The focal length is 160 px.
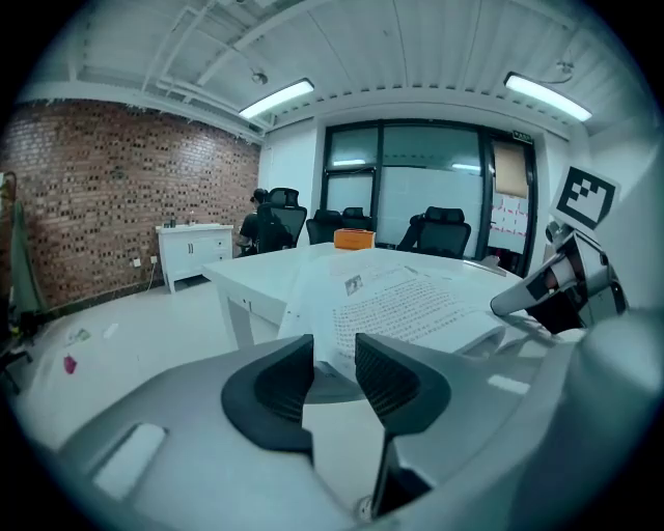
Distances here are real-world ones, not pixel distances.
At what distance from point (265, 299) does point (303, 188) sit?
2477 mm

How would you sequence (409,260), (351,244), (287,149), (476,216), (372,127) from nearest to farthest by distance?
(409,260) → (351,244) → (476,216) → (372,127) → (287,149)

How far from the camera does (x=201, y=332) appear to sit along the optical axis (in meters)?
1.00

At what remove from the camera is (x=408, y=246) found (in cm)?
190.3

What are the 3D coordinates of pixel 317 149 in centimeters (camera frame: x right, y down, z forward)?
(-25.6, -178.1, 217.9)

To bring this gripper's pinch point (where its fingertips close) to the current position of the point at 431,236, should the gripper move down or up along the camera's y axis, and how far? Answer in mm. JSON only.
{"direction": "up", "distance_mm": 276}

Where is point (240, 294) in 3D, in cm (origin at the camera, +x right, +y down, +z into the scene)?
(-14.8, 5.2, 22.1)

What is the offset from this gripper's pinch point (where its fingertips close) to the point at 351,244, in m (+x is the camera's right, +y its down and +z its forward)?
(0.059, -0.119, 0.491)

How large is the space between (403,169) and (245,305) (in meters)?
2.55

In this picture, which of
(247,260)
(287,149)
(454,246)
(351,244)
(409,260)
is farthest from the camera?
(287,149)

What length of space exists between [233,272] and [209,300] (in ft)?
5.99

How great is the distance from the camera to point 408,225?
83.76 inches

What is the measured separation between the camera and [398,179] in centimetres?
205.5

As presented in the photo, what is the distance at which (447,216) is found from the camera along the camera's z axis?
47.69 inches

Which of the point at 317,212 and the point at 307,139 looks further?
the point at 307,139

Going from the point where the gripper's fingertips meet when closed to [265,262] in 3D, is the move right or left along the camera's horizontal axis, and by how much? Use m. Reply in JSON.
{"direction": "left", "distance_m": 0.163}

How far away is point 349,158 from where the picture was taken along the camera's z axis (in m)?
2.27

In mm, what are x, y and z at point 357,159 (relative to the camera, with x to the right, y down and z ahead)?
(374, -1628, 2217)

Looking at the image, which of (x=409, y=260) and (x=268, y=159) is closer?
(x=409, y=260)

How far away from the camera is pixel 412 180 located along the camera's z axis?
1.98m

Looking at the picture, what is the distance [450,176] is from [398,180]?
2.504 ft

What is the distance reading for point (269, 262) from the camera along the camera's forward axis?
0.34m

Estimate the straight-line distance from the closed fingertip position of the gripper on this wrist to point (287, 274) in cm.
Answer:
19.5

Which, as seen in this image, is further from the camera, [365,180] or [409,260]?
[365,180]

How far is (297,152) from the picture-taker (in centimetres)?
225.6

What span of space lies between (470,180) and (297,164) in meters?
2.65

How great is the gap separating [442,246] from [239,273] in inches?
60.20
